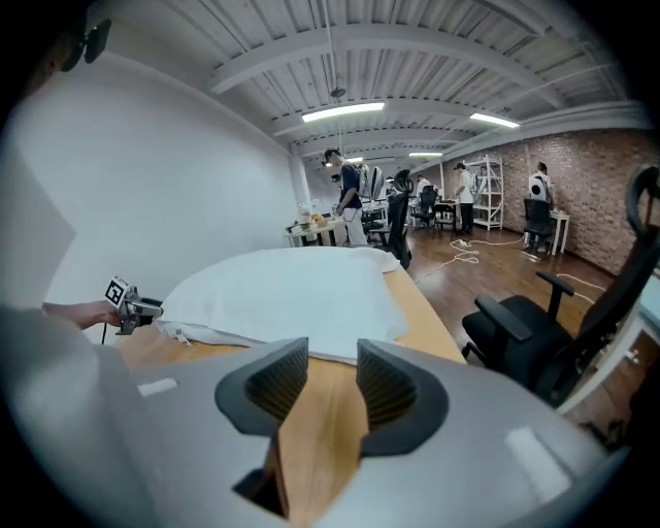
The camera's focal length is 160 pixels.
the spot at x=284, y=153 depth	3.35 m
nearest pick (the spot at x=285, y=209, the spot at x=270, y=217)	the spot at x=270, y=217
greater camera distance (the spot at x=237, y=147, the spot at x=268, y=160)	the spot at x=268, y=160
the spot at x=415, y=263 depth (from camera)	2.29 m
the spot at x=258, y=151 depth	2.23 m
